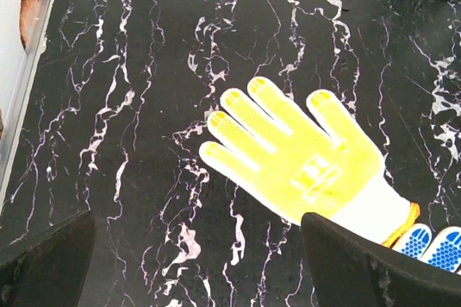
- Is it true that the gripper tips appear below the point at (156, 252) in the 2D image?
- no
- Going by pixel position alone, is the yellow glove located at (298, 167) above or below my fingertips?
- above
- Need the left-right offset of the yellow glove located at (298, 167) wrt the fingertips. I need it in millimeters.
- 104 mm right
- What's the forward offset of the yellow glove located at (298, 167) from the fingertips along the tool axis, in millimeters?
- 156 mm
